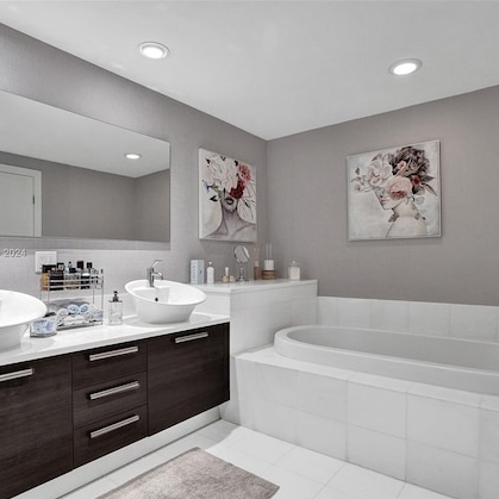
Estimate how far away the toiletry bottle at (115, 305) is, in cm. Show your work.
Opposite edges: (116, 290), (115, 324)
Actual span ≈ 21.0 cm
Span in the image = √((116 - 115)² + (324 - 290)²) = 34 px
Focal length ≈ 370 px
Distance from the camera = focal length × actual span / span in the image = 370 × 21.0 / 34 = 228.5 cm
